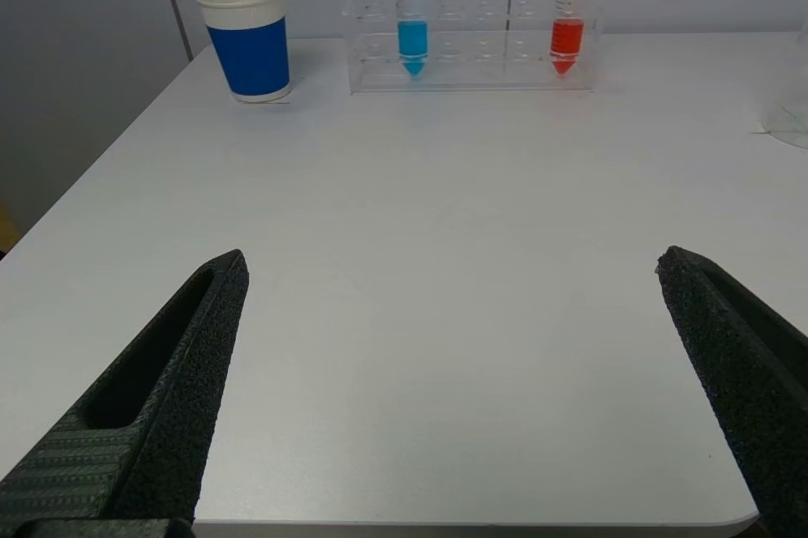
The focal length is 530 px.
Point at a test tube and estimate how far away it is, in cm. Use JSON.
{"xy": [414, 45], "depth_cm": 51.2}
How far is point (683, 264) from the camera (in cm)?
10.9
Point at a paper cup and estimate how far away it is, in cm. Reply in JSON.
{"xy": [259, 33], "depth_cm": 47.8}
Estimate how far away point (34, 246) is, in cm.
36.1
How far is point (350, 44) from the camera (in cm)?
52.1
